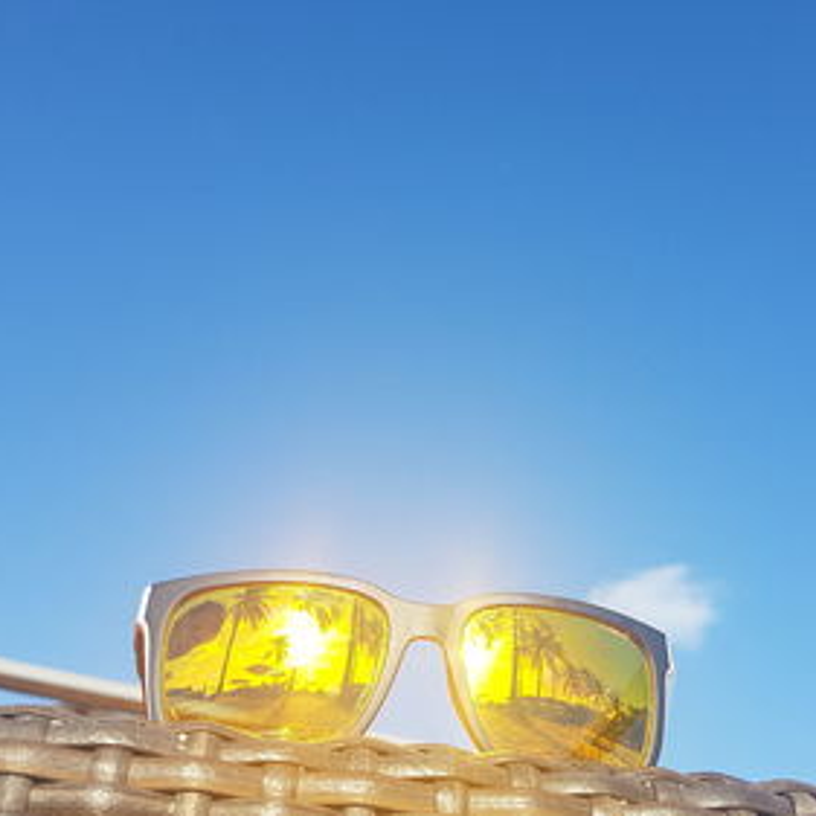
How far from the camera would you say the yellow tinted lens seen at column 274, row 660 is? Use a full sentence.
The yellow tinted lens seen at column 274, row 660 has a depth from the camera of 41.5 cm.
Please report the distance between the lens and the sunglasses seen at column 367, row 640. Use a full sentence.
From where the picture was taken, the sunglasses seen at column 367, row 640 is about 44.0 cm away.
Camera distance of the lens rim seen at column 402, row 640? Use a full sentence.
The depth of the lens rim seen at column 402, row 640 is 44.2 cm.
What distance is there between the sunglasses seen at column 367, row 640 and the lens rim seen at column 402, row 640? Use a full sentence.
The distance of the sunglasses seen at column 367, row 640 from the lens rim seen at column 402, row 640 is about 1.0 cm.
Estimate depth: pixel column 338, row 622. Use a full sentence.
Pixel column 338, row 622 sits 43.1 cm from the camera.
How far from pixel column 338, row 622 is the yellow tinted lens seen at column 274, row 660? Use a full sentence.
In the real scene, the yellow tinted lens seen at column 274, row 660 and pixel column 338, row 622 are separated by 2.3 cm, point to point.
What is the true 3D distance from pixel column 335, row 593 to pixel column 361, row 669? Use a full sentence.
Pixel column 335, row 593 and pixel column 361, row 669 sit about 2.2 cm from each other.
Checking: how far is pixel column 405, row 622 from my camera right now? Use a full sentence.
The z-distance from the camera to pixel column 405, row 622 is 44.3 cm.
